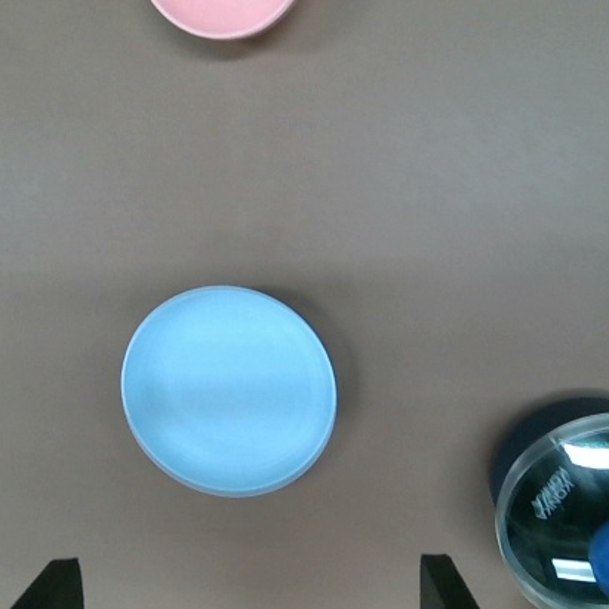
Ignoring sideways offset, the blue plate at pixel [228, 378] is ahead of the fingertips along the approach axis by 37.8cm.
Aligning the claw with the pink plate at pixel [199, 22] in the gripper's own frame takes 5.8cm to the left and 29.2cm up.
For alignment with the blue plate at pixel [228, 378], the direction of travel is left.
